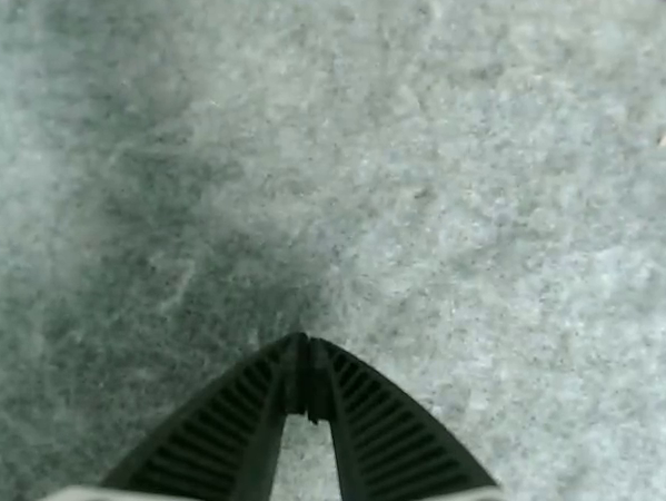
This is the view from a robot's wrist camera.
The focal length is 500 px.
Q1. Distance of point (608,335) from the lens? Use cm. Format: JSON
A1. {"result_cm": 13.8}

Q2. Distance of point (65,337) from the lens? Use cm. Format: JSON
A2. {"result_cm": 13.4}

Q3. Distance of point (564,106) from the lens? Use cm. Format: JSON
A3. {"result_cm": 14.8}

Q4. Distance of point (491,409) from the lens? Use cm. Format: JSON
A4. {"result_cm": 13.4}

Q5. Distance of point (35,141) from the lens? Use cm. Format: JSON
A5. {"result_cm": 14.3}

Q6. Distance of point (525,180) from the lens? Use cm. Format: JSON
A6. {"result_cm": 14.4}

